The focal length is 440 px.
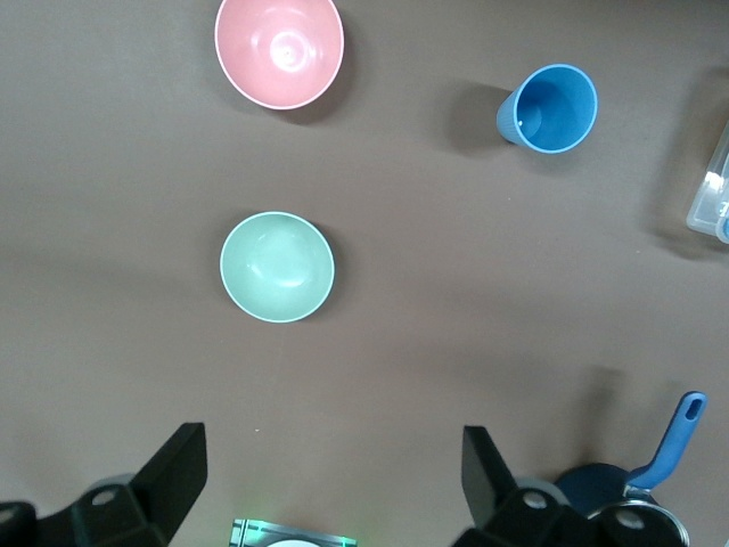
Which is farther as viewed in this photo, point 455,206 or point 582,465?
point 582,465

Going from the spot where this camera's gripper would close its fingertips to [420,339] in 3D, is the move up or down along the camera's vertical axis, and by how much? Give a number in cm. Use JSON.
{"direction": "down", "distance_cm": 2.8}

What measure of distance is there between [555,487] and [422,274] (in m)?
0.397

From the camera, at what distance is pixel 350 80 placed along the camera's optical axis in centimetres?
52.2

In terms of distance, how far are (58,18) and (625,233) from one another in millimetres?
735

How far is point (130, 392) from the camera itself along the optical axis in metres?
0.624

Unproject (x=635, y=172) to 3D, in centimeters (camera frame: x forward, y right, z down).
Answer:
(55.3, 33.9, -13.0)

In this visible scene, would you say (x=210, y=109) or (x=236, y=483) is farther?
(x=236, y=483)

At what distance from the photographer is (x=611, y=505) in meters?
0.588

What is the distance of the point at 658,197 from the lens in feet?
1.843

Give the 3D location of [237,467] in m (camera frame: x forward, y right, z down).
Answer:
(0.658, -0.195, 0.289)

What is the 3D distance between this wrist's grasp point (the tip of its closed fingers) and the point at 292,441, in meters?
0.527

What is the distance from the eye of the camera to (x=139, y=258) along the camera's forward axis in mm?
574

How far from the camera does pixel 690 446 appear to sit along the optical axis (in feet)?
2.152

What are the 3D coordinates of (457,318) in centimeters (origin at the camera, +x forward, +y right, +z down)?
(60.0, 12.2, 5.9)

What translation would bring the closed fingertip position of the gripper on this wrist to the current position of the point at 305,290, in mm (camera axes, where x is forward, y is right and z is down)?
(403, -68, -41)

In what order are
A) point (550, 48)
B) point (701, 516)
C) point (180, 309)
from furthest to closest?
1. point (701, 516)
2. point (180, 309)
3. point (550, 48)

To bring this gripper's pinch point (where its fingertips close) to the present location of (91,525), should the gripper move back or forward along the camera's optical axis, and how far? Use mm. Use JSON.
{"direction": "back", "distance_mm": 68}

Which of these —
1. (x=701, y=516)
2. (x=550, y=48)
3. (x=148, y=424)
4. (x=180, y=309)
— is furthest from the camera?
(x=701, y=516)

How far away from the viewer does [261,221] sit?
533 mm

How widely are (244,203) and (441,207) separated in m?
0.250

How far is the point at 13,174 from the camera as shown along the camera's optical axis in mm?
544

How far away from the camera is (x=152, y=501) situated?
113 millimetres

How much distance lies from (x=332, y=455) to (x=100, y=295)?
39.4 centimetres

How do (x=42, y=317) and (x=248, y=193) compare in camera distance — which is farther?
(x=42, y=317)

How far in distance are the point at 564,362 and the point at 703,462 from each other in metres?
0.285

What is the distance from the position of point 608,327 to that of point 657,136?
0.837 feet
